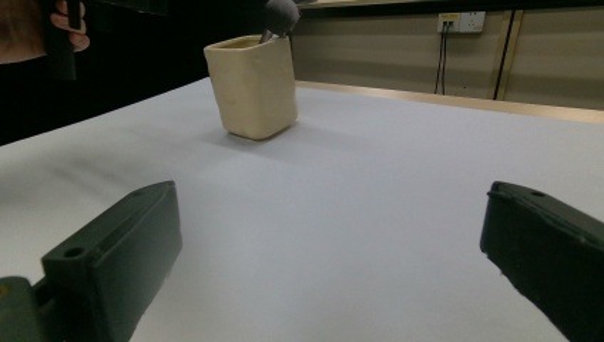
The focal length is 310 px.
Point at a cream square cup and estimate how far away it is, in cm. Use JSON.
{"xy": [250, 67], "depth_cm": 32.7}
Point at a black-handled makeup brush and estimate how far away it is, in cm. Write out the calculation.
Location: (278, 27)
Edges: (266, 20), (294, 25)
Apparent size = √((294 - 266)² + (25 - 20)²) = 28 px
True size ≈ 3.2 cm
Depth = focal length · true size / apparent size = 310 · 3.2 / 28 = 35.4 cm
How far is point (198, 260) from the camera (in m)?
0.22
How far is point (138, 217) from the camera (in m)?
0.07
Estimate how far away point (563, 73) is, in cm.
115.9
